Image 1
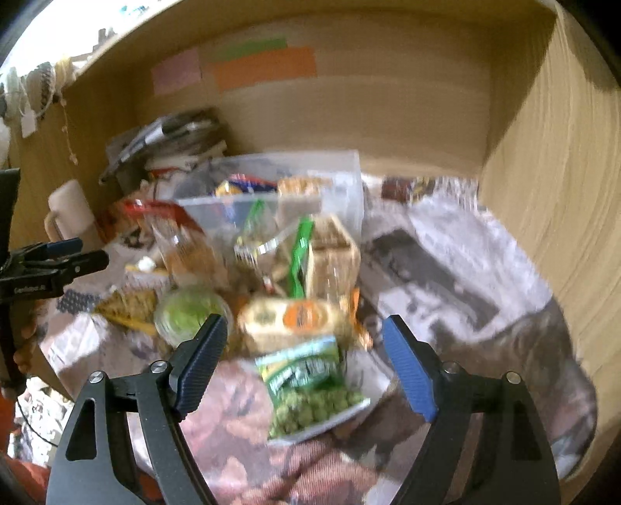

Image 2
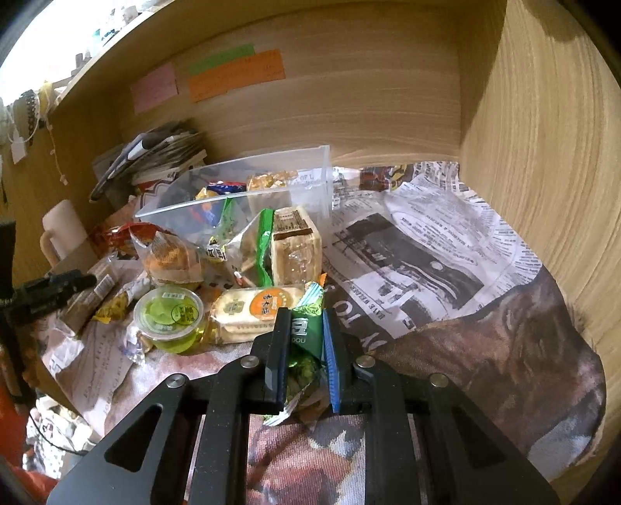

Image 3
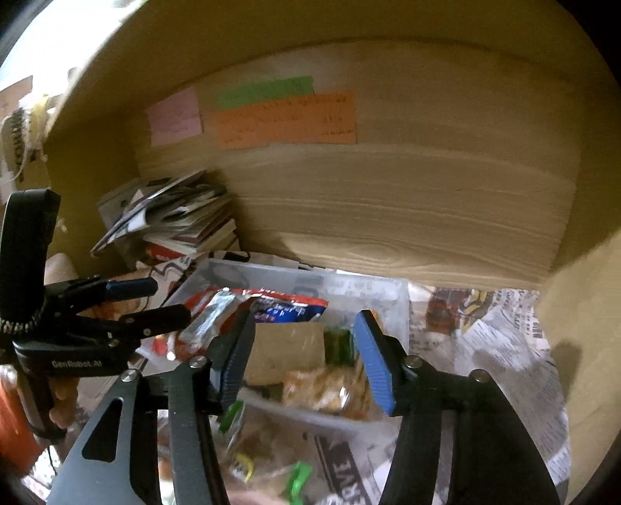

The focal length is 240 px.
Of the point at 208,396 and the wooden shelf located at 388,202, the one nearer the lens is the point at 208,396.
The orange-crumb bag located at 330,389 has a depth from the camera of 0.147 meters.
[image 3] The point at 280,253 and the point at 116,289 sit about 0.266 meters from each other.
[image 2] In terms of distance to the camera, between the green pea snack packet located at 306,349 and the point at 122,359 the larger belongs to the point at 122,359.
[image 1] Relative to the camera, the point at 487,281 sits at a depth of 0.206 meters.
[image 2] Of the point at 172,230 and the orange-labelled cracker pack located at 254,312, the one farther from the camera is the point at 172,230.
